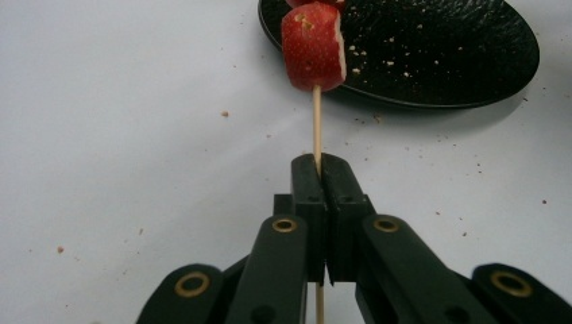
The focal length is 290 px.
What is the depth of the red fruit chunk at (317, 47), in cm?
9.5
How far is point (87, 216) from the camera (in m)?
0.14
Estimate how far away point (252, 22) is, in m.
0.24
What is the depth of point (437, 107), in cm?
16.5
